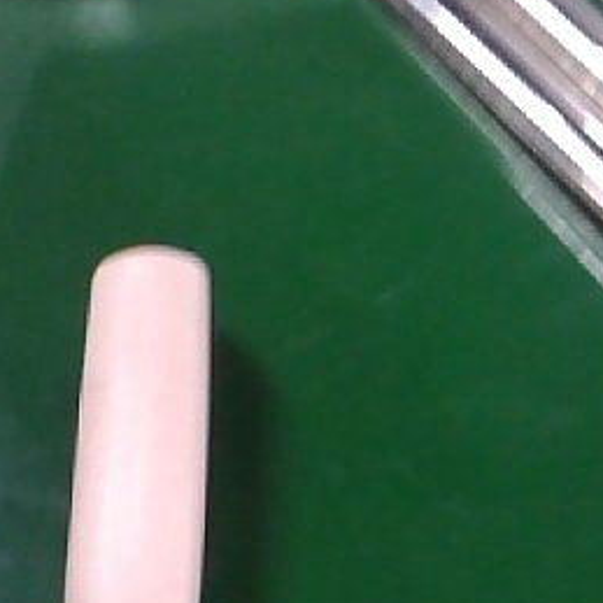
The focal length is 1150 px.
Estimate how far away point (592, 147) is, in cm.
48.7
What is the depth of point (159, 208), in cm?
45.4
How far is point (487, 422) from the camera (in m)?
0.416
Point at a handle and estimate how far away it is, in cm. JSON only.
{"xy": [143, 408], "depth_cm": 34.6}
